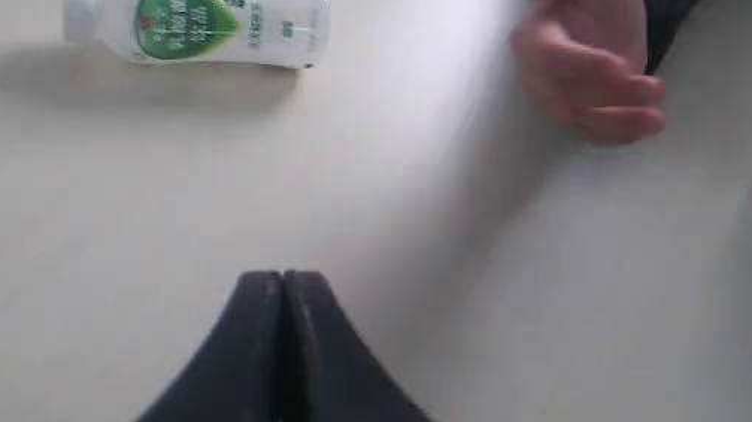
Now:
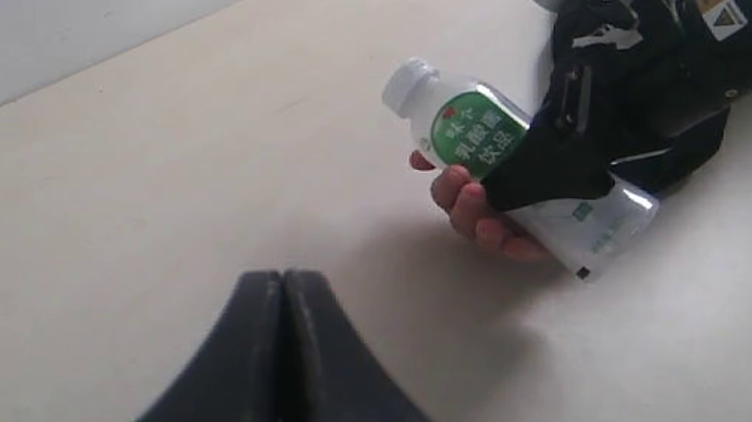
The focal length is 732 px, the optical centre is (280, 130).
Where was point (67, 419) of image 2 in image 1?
out of view
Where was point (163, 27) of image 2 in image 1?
out of view
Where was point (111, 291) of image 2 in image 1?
[4, 211]
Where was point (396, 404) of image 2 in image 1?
on the gripper
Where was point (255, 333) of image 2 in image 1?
on the gripper
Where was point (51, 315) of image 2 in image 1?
out of view
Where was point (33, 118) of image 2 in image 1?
out of view
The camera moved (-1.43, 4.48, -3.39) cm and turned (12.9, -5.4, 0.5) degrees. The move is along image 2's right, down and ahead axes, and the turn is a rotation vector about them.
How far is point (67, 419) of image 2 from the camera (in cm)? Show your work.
In image 1: out of view, so can't triangulate
Depth by eye ≈ 38.5 cm
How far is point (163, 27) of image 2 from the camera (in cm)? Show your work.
In image 1: out of view, so can't triangulate
Depth by eye ≈ 66.1 cm
